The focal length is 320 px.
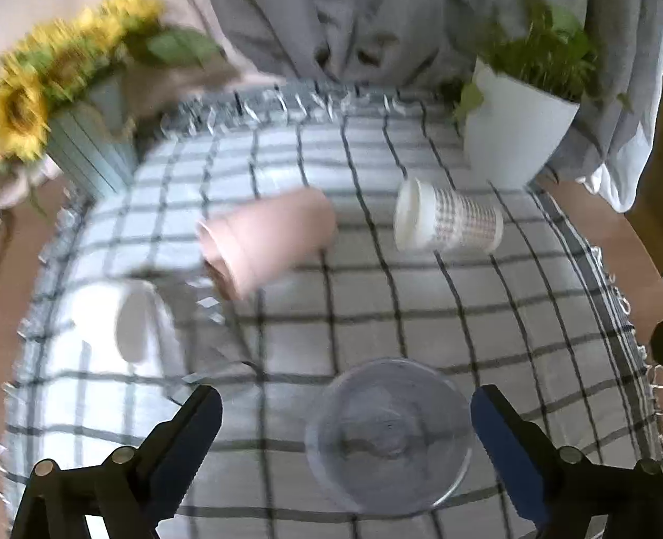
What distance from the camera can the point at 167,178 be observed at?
383 millimetres

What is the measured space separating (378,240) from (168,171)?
30.2 cm

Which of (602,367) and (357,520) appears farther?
(602,367)

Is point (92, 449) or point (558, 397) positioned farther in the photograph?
point (558, 397)

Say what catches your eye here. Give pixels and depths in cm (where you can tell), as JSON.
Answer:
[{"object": "checked white cup", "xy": [448, 220], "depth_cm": 26.5}, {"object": "checked cloth", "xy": [534, 310], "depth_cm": 27.3}, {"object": "pink cup", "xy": [269, 241], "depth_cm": 24.3}, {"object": "green plant", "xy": [519, 131], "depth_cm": 30.6}, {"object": "clear plastic cup", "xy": [390, 436]}]

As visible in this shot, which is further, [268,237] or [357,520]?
[268,237]

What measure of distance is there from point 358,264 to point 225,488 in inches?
8.75

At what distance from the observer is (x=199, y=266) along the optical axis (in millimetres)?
297

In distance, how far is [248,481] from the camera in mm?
189

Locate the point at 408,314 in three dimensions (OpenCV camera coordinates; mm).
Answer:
(66, 38, 271)

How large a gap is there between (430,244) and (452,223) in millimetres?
27

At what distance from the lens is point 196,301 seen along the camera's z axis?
0.272m

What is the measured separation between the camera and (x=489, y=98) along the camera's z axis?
0.304 m

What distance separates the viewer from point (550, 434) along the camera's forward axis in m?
0.201

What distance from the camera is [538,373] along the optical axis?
0.769 ft

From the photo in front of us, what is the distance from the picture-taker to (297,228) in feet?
0.852

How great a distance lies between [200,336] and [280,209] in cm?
12.5

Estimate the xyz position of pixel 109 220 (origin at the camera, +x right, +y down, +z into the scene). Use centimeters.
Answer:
(-28.5, -6.9, 34.1)
